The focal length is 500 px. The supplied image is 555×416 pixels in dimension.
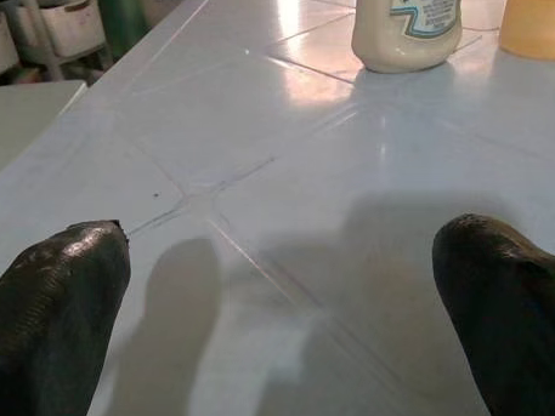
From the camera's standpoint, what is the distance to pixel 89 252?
0.272 ft

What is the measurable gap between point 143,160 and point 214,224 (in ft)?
0.210

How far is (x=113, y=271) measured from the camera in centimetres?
9.4

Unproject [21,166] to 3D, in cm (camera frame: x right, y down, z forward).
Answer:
(-12.2, -2.0, 22.7)

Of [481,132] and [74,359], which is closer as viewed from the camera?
[74,359]

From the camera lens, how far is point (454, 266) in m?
0.093

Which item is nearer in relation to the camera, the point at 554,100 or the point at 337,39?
the point at 554,100

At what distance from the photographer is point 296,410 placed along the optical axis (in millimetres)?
113

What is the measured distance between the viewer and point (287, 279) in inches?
5.80

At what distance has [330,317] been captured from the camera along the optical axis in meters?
0.134

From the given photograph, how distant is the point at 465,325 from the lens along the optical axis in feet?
0.293

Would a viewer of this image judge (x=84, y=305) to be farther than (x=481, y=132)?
No

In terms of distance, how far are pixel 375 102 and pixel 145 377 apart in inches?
6.75

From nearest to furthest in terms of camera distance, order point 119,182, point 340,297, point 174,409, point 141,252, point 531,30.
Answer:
point 174,409
point 340,297
point 141,252
point 119,182
point 531,30

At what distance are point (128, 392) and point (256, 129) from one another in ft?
0.465

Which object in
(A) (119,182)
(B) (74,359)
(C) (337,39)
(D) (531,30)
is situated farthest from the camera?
(C) (337,39)

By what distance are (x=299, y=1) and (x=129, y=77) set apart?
0.602 ft

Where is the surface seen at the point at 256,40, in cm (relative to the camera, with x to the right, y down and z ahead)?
(-1.5, -11.8, 34.8)

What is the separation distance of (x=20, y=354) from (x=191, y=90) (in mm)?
240

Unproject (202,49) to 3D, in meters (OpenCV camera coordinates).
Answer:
(-0.054, -0.113, 0.347)

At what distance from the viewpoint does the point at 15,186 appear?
212mm

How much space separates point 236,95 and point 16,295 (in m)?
0.216

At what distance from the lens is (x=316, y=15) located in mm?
387
